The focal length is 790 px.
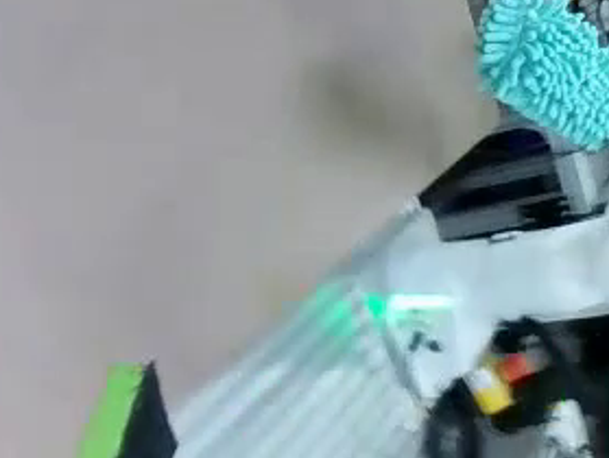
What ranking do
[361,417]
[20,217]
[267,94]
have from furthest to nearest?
[361,417] → [267,94] → [20,217]

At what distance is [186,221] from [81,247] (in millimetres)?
99

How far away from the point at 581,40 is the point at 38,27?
46.4 cm

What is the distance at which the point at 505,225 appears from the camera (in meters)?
2.084

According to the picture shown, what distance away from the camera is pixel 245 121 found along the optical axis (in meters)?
0.630

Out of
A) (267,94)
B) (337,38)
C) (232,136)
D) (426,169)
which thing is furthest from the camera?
(426,169)

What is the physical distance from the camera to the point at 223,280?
0.582 m

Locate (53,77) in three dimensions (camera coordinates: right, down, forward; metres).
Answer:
(-0.160, -0.093, 0.479)

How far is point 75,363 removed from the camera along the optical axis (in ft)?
1.513

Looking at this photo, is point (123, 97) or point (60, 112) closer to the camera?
point (60, 112)

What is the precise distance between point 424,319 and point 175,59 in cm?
55.2

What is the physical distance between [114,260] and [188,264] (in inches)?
2.78

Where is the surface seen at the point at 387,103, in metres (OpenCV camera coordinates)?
(0.087, -0.133, 0.830)

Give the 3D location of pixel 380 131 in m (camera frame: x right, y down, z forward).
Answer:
(0.078, -0.100, 0.809)

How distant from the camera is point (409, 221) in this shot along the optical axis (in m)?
1.110

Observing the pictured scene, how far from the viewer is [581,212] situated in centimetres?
201.0

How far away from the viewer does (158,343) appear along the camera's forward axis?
20.49 inches

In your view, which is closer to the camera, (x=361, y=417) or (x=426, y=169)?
(x=426, y=169)

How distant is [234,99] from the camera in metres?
0.624

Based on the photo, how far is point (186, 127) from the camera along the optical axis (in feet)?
1.882

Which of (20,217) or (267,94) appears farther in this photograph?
(267,94)

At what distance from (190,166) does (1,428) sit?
0.793 feet

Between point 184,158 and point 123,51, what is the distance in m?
0.089
